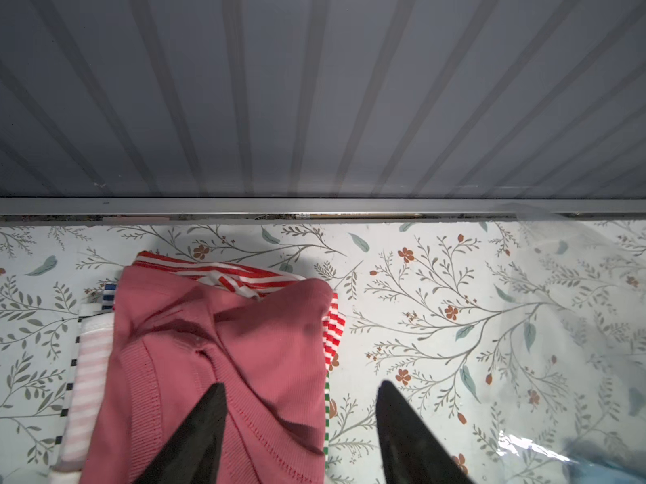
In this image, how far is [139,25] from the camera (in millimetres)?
168

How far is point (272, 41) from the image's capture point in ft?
0.625

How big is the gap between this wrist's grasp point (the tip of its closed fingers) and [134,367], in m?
0.162

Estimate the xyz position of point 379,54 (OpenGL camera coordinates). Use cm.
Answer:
(4.2, 13.4, -21.2)

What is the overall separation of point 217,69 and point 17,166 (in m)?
0.245

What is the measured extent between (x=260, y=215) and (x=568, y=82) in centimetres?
31.8

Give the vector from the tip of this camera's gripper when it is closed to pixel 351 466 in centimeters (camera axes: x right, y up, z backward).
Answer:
(3.2, -13.5, -14.7)

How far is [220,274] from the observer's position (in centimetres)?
23.0

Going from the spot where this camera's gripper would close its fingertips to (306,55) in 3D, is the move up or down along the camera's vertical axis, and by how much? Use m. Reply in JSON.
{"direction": "up", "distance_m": 0.182}

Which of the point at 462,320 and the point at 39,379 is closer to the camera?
the point at 39,379

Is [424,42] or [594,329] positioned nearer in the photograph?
[424,42]

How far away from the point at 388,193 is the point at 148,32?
1.000ft

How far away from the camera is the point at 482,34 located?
0.689ft

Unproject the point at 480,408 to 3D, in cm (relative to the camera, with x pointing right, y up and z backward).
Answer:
(15.4, -15.5, -28.4)

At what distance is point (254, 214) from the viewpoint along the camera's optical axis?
12.88 inches

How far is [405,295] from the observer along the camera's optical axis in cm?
31.5

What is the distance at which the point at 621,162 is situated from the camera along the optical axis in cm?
38.4

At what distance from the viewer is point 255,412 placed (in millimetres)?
195

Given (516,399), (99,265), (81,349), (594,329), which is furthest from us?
(594,329)

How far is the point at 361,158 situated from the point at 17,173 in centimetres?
37.2

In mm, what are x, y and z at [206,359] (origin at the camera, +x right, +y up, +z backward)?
(-87, -82, -194)

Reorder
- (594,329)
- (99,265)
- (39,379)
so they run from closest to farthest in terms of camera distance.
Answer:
(39,379) → (99,265) → (594,329)

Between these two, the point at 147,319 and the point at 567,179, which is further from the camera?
the point at 567,179

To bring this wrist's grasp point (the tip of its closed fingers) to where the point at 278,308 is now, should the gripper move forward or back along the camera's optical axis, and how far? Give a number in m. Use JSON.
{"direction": "forward", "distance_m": 0.119}

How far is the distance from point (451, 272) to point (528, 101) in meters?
0.175

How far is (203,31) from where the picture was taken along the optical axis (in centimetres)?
17.7

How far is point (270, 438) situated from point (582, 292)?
401mm
